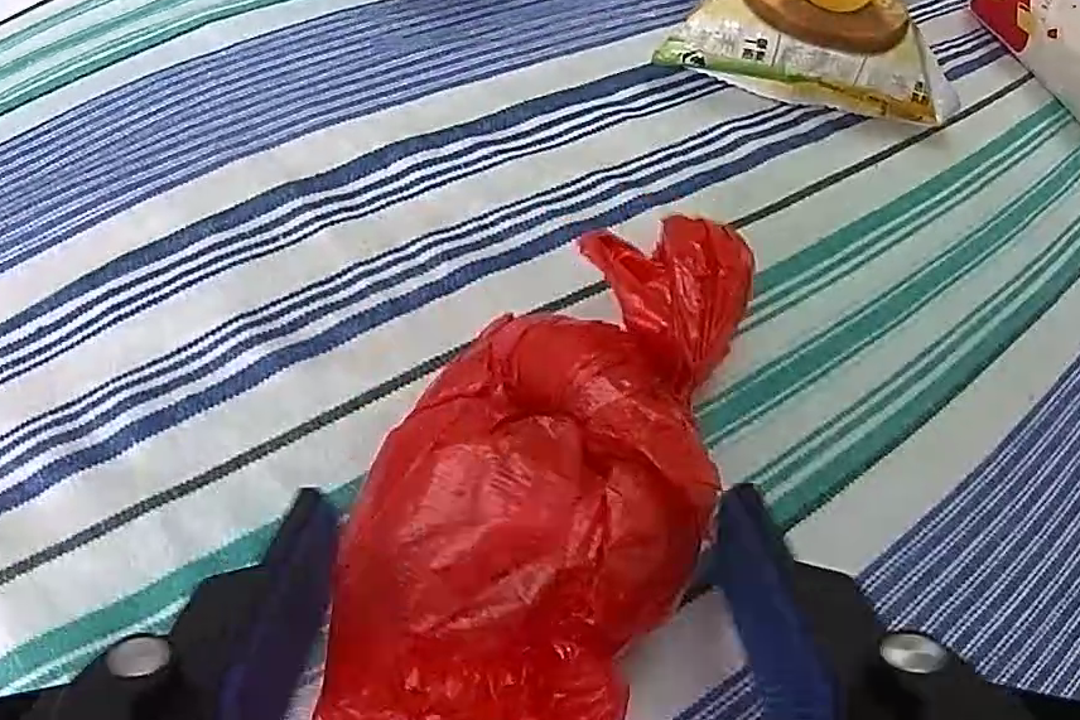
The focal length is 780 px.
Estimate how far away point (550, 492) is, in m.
0.101
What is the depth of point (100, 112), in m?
0.179
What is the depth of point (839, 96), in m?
0.197
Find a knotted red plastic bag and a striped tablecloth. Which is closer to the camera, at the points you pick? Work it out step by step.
Knotted red plastic bag: pixel (520, 560), depth ≈ 9.6 cm
Striped tablecloth: pixel (28, 232), depth ≈ 15.4 cm
Depths: 9.6 < 15.4
Closer: knotted red plastic bag
